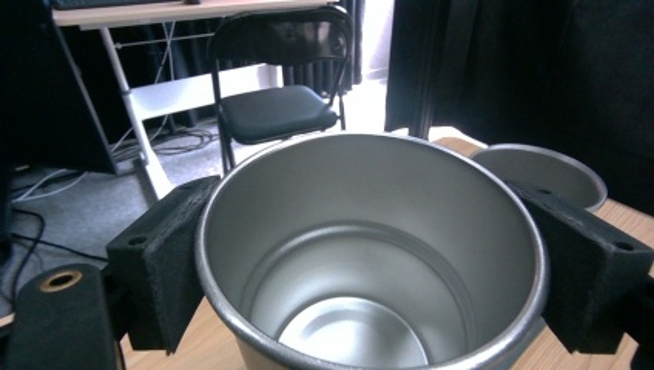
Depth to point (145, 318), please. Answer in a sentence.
The distance from the camera to point (145, 318) is 6.8 cm.
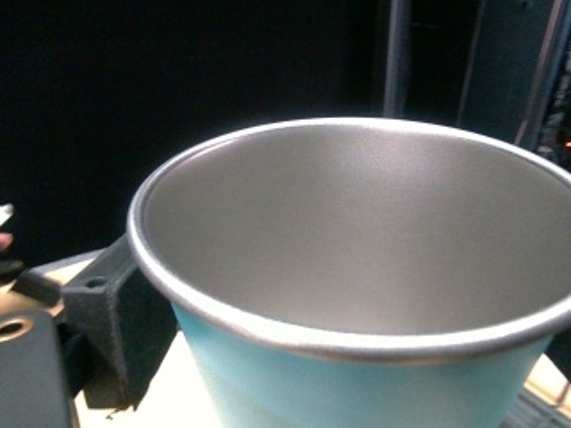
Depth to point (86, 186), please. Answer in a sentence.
The distance from the camera to point (86, 186) is 111.2 cm.
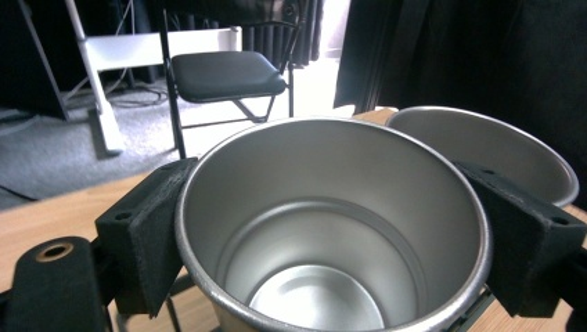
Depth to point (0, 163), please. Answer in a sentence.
The distance from the camera to point (0, 163) is 123.1 cm.
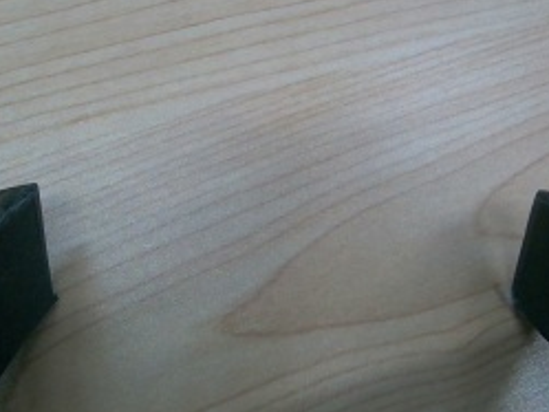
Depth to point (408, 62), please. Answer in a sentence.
The distance from the camera to point (408, 62) is 12.4 cm.
